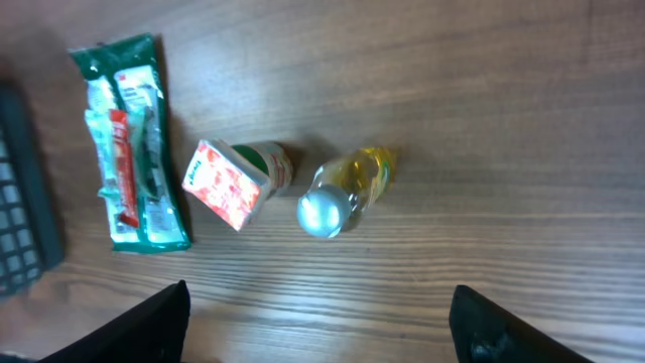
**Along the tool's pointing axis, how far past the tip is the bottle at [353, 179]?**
13.8 cm

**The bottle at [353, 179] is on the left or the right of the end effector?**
Right

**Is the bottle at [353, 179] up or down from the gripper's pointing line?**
Down

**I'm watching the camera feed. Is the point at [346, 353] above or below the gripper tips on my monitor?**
Below

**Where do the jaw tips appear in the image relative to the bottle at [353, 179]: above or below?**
Below

